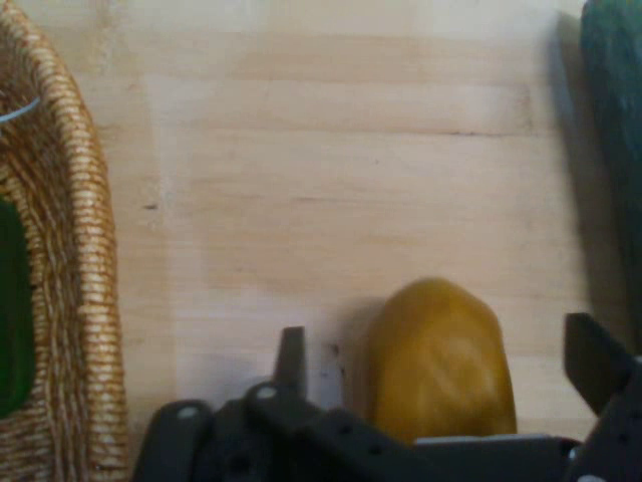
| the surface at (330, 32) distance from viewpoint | 280 mm. |
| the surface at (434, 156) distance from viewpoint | 267 mm. |
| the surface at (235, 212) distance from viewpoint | 256 mm. |
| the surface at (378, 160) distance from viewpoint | 265 mm. |
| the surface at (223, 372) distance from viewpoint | 239 mm. |
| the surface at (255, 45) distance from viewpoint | 276 mm. |
